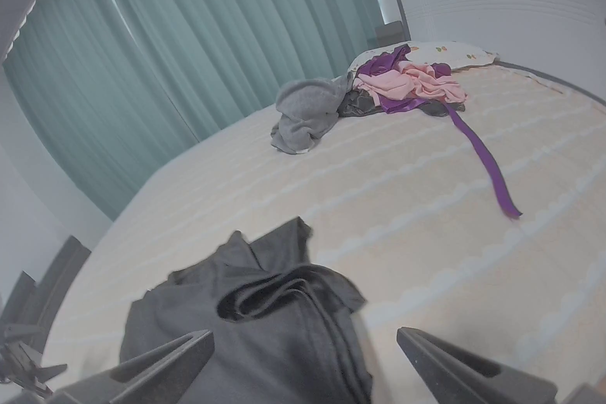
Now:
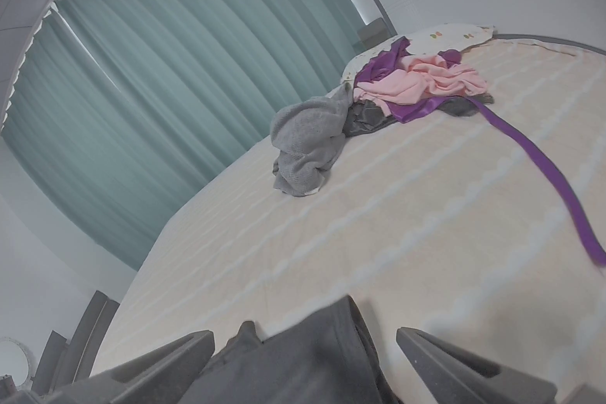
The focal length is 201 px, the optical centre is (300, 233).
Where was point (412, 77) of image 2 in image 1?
[404, 78]
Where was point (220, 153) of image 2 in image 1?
[218, 115]
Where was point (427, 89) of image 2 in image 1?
[413, 90]
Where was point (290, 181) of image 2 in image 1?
[286, 139]
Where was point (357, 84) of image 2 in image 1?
[358, 75]
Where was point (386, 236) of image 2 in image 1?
[352, 182]
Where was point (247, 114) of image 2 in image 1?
[251, 82]
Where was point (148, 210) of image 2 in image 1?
[135, 160]
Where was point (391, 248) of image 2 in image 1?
[354, 189]
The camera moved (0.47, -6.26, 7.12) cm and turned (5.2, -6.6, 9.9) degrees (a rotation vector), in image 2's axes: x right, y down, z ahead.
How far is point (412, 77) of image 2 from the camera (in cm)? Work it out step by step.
In image 1: (404, 78)
Lens distortion: too large to triangulate
Depth ≈ 27.7 cm
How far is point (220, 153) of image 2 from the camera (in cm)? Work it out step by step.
In image 1: (218, 115)
Lens distortion: too large to triangulate
Depth ≈ 146.1 cm
